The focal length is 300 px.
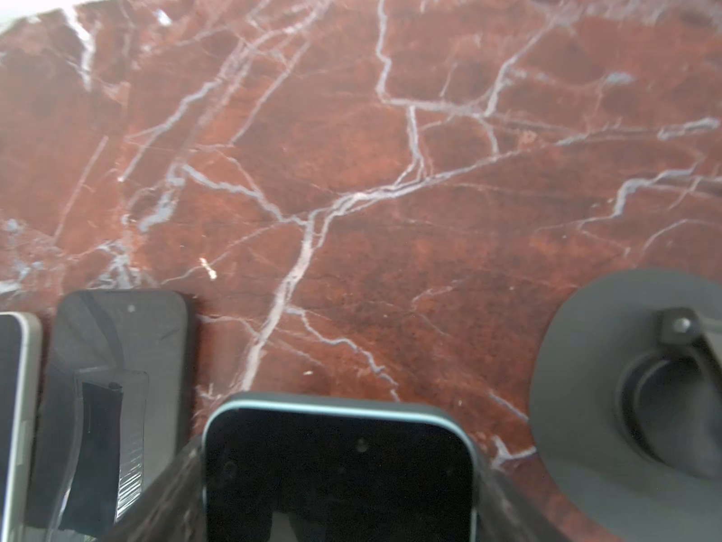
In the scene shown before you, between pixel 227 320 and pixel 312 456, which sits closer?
pixel 312 456

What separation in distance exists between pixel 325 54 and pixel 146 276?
0.132m

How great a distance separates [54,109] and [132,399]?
6.64 inches

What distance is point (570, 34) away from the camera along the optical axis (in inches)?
5.35

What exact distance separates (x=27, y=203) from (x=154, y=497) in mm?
185

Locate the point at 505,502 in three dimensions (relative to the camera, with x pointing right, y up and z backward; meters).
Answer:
(0.031, -0.047, -0.070)

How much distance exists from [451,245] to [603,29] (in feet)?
0.335

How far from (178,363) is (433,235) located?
11.5 cm

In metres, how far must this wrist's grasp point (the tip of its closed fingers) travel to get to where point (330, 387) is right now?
0.028

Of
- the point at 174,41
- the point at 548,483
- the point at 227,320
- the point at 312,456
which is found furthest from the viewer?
the point at 174,41

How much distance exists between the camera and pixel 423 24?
144 millimetres

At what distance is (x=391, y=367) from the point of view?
119 mm

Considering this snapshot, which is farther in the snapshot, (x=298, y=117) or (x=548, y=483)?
(x=298, y=117)

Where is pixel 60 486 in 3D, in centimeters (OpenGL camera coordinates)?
(-12.8, -8.6, -11.6)

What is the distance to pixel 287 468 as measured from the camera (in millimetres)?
74

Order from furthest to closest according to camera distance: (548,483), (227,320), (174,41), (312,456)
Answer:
(174,41), (227,320), (548,483), (312,456)

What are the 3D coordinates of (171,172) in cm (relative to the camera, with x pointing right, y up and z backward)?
(-9.6, 4.7, -14.5)

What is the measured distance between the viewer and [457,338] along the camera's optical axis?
0.119 m

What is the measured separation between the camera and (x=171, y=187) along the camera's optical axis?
143 mm

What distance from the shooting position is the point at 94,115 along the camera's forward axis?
15.7 cm

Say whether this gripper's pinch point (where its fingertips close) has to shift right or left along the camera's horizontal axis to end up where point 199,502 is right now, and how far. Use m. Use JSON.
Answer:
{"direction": "left", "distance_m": 0.030}

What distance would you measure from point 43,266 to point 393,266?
0.181m

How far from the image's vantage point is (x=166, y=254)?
5.40 inches

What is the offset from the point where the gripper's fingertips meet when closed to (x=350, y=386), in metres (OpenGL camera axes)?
(0.007, 0.009, -0.026)

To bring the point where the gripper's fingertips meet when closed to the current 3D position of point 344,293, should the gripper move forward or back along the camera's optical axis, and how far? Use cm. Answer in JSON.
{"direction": "forward", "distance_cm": 3.3}

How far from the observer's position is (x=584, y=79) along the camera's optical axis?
132 mm

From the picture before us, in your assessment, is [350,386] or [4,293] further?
[4,293]
